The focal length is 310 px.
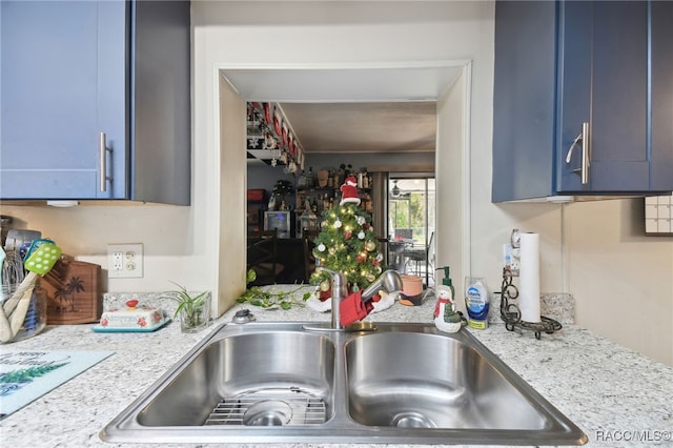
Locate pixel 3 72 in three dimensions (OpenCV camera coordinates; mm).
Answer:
(-904, -413, 832)

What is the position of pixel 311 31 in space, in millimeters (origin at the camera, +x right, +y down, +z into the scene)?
(-91, -709, 1126)

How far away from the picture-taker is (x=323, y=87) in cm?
128

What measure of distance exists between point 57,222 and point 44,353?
1.70 feet

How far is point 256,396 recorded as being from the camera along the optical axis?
3.21 feet

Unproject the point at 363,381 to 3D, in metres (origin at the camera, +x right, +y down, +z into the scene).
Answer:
(0.09, 0.51, 1.00)

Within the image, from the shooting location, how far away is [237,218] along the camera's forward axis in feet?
4.48

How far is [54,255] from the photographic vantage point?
39.6 inches

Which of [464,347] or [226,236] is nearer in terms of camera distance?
[464,347]

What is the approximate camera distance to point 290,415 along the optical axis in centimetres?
90

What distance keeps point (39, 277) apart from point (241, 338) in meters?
0.70

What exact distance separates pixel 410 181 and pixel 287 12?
14.6ft

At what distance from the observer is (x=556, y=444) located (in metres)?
0.54

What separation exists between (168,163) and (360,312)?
31.5 inches

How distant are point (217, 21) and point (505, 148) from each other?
44.5 inches

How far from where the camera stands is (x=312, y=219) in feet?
16.7

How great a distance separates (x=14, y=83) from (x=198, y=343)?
882 mm

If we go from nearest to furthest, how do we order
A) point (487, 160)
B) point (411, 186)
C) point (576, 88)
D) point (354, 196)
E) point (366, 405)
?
1. point (576, 88)
2. point (366, 405)
3. point (487, 160)
4. point (354, 196)
5. point (411, 186)

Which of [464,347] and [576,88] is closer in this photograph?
[576,88]

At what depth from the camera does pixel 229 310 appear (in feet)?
4.05

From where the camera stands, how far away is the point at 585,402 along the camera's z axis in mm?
653

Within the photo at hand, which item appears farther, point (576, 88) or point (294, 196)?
point (294, 196)

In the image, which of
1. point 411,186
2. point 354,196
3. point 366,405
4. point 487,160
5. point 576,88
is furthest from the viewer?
point 411,186
